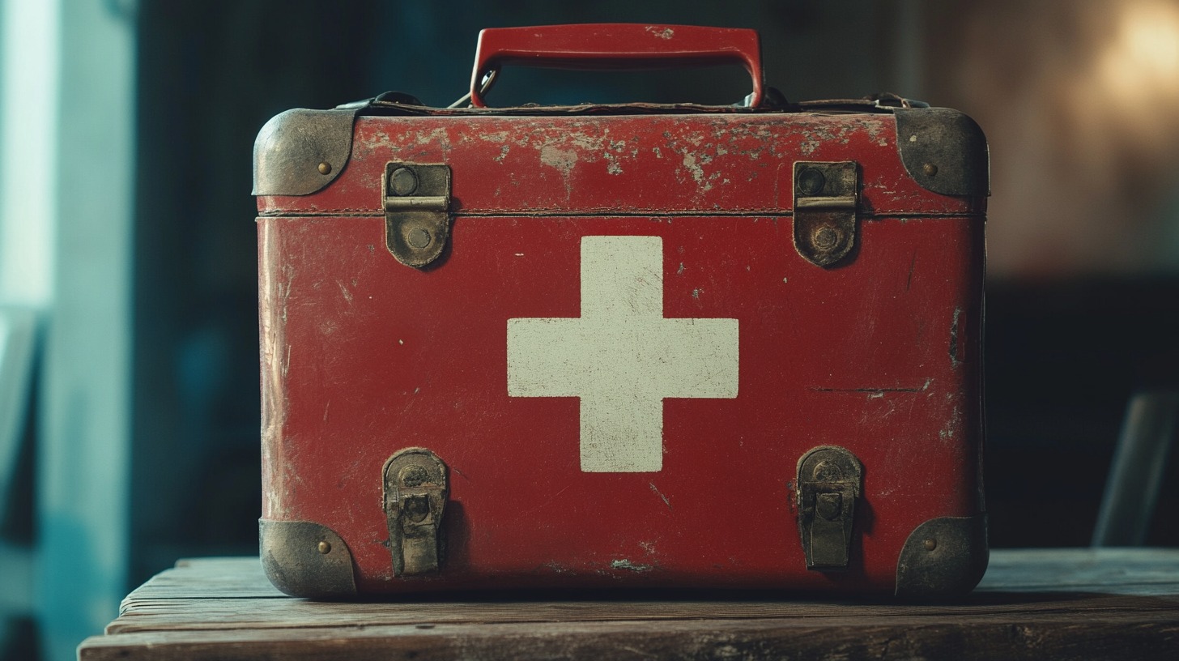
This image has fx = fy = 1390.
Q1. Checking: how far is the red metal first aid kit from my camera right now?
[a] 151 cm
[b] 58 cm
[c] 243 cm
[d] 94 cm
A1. b

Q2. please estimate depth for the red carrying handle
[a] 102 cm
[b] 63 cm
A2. b

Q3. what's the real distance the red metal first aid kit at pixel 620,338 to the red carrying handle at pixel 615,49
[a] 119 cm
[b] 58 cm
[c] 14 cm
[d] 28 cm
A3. c

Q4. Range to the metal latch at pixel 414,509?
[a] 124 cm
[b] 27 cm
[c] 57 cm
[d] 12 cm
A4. c

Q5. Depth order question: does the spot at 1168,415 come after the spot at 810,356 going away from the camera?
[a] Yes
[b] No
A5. a

